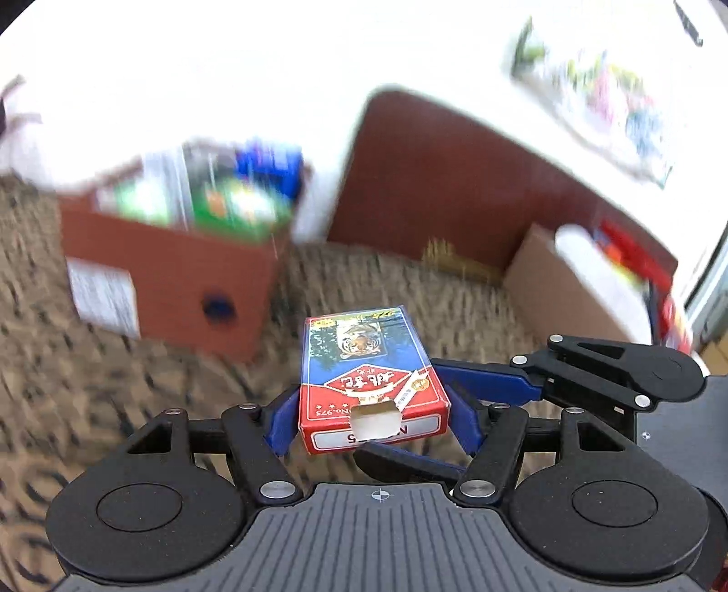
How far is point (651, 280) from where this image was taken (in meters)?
0.377

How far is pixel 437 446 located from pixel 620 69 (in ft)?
2.007

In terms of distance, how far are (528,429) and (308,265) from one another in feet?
1.163

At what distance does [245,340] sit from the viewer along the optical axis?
0.235 m

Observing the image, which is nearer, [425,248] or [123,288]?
[123,288]

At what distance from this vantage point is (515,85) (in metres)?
0.401

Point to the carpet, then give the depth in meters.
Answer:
(114, 387), 0.182 meters

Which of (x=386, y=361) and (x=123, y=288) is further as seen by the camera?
(x=123, y=288)

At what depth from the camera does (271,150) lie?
0.945ft

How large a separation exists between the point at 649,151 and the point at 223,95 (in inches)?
28.84

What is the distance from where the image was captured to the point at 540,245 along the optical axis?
0.499m

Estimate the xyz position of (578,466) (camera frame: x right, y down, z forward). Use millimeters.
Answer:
(46, 36, 61)

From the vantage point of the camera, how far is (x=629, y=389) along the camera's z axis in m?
0.120

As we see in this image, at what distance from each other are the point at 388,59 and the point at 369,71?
0.031 m

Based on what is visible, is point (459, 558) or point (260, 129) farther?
point (260, 129)

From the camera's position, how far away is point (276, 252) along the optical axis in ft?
0.670

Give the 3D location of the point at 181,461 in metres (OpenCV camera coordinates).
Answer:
(-0.046, 0.036, 0.064)

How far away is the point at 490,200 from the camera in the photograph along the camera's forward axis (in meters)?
0.488
